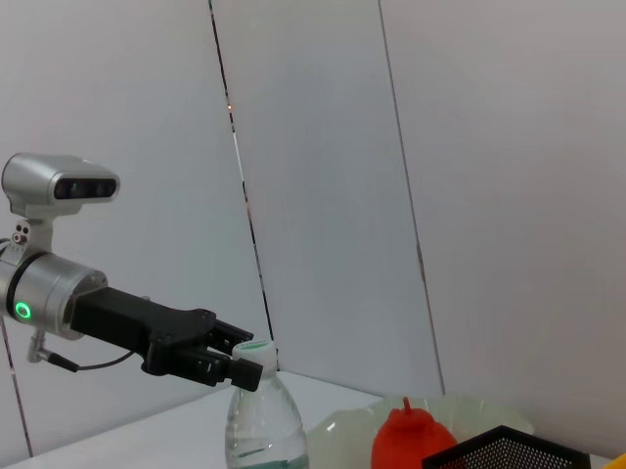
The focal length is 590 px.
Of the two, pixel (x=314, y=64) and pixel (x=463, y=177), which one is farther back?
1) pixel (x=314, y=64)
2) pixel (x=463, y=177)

1

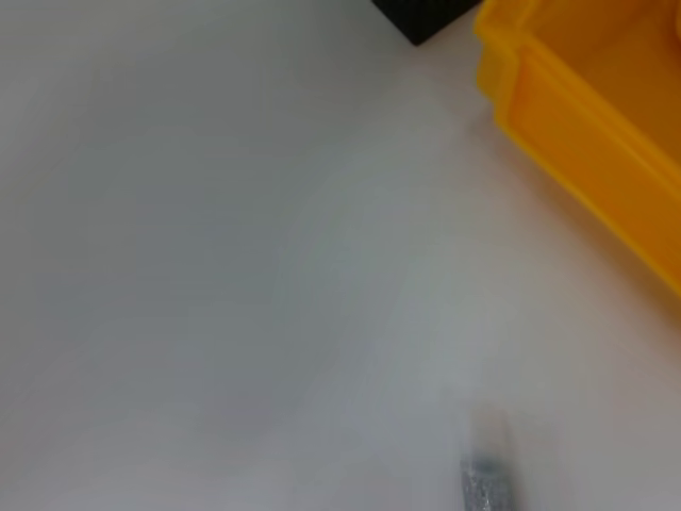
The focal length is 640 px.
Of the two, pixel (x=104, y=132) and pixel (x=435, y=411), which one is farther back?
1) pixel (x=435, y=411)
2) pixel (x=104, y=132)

2

